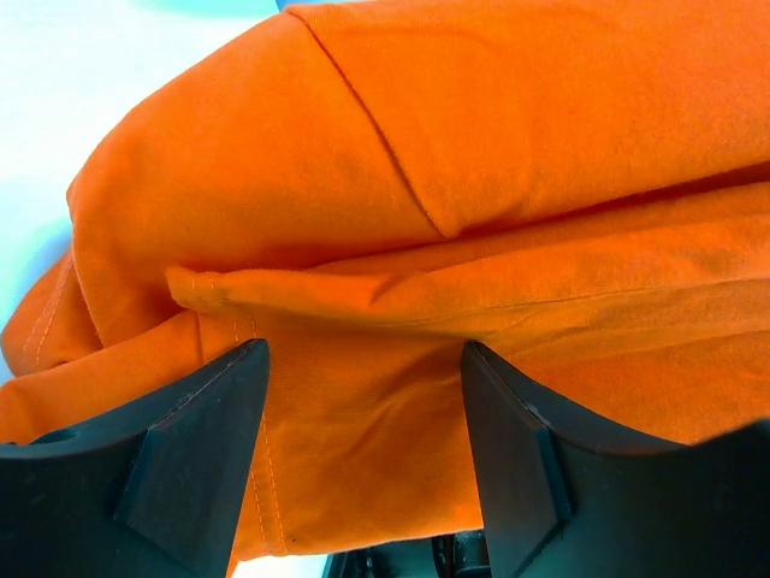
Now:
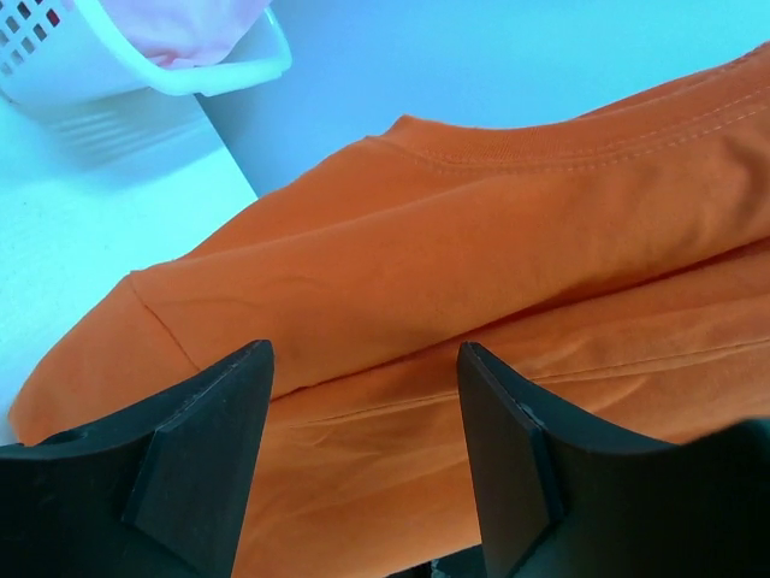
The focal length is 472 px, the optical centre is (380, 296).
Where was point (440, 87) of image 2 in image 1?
out of view
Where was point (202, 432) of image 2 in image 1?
on the gripper
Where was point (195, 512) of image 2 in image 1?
on the gripper
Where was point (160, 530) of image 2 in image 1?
on the gripper
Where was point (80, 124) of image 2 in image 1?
out of view
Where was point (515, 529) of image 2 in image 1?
on the gripper
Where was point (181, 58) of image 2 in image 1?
out of view
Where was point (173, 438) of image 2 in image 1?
on the gripper
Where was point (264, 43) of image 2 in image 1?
out of view
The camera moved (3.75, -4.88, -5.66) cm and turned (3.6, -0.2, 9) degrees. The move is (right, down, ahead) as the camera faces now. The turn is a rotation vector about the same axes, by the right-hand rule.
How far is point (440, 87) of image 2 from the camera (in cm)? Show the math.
In image 1: out of view, so can't triangulate
Estimated depth ≈ 48.4 cm
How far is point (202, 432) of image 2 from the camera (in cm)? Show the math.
In image 1: it moves with the camera, so can't triangulate
Estimated depth ≈ 9.4 cm
